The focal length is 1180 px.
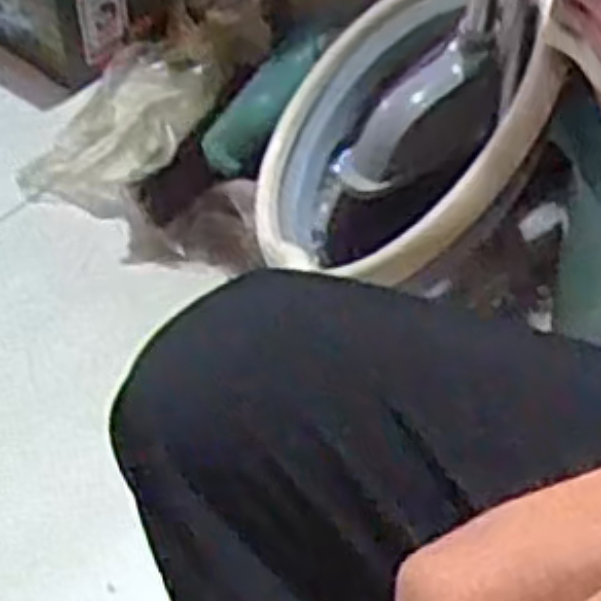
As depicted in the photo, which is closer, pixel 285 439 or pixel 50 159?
pixel 285 439

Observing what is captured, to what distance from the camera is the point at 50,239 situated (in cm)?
107.4

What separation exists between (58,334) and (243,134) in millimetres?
236

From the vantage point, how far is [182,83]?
1.170 metres

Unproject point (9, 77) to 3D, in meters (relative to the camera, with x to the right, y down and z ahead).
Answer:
(-0.300, -0.230, 1.206)

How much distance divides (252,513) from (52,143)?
0.781 metres

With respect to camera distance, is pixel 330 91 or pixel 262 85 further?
pixel 262 85

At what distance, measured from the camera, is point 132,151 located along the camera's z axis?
1072 mm

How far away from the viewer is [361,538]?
1.361 ft

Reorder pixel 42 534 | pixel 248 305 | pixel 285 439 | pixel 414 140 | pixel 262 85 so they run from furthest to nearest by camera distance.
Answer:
pixel 262 85, pixel 42 534, pixel 414 140, pixel 248 305, pixel 285 439

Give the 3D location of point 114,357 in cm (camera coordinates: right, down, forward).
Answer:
(-15.9, 4.8, 100.9)

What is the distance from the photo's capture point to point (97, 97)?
3.841 ft

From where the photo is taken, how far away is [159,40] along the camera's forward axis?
120.8 centimetres

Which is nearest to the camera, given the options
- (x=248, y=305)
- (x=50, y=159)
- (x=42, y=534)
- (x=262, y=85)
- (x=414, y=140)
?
(x=248, y=305)

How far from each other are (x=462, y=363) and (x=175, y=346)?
0.109 m

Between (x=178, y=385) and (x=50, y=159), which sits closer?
(x=178, y=385)

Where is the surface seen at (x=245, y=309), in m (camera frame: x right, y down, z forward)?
(-0.021, 0.004, 0.461)

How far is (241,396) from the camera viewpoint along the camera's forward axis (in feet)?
1.432

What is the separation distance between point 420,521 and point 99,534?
0.516 m

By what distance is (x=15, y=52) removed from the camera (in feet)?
3.986

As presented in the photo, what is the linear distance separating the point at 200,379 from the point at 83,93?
31.28 inches

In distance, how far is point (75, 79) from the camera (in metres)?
1.200

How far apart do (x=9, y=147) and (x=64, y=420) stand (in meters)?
0.310
